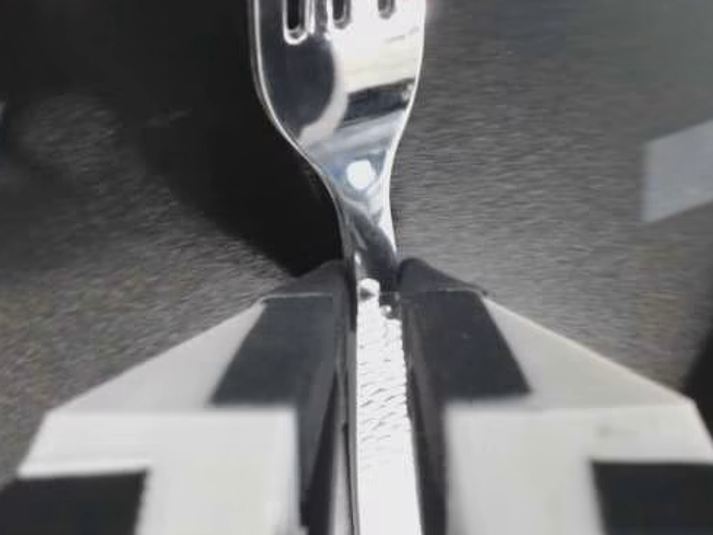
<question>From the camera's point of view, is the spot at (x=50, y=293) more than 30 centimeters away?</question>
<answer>Nope</answer>
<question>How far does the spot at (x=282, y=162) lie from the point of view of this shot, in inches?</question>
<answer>5.9</answer>
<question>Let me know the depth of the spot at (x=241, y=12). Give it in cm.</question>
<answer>13.3</answer>
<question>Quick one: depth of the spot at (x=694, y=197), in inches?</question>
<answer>7.1</answer>
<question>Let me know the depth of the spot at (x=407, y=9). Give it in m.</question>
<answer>0.124</answer>
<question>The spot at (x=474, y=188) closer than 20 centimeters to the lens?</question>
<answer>Yep</answer>
